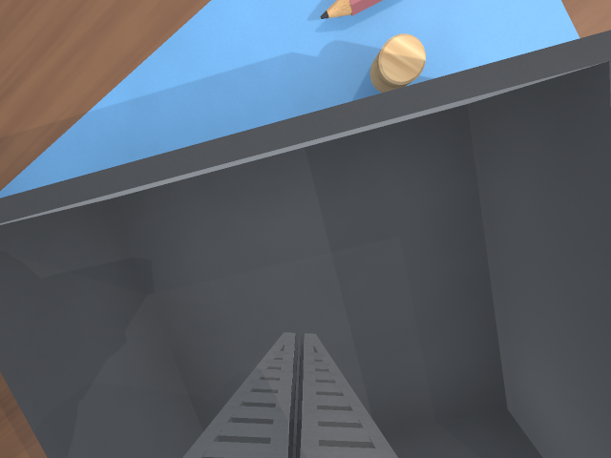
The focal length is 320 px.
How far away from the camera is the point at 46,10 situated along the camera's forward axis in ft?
0.46

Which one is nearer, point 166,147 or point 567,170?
point 567,170

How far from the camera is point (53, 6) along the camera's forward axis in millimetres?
141

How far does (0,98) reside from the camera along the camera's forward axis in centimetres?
15.1

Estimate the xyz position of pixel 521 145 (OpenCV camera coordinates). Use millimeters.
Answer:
(74, -29, 111)

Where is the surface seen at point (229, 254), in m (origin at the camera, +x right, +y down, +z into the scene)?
(-0.038, 0.013, 0.162)

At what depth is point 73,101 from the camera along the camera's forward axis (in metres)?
0.15

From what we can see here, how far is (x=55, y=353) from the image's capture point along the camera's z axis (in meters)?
0.11

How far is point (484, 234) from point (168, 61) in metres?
0.17

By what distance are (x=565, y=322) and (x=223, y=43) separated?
0.17m

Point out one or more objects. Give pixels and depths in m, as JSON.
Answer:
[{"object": "cylinder", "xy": [397, 63], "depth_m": 0.121}, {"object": "bin", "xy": [342, 250], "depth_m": 0.160}]

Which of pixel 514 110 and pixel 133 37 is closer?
pixel 514 110

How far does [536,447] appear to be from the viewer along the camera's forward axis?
15.5 cm

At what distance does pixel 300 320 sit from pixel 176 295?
0.218 feet

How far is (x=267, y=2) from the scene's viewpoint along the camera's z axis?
0.14 metres

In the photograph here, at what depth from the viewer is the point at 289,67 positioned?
143mm

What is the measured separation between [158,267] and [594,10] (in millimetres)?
227

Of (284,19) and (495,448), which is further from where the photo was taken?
(495,448)
